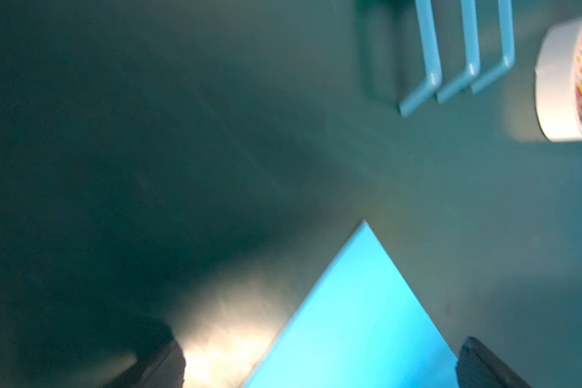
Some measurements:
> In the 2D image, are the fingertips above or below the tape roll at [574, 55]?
below
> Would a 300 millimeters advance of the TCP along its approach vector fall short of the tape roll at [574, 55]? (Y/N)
N
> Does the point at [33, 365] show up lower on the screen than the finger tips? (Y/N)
Y
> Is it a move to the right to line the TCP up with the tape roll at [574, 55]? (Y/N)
Y
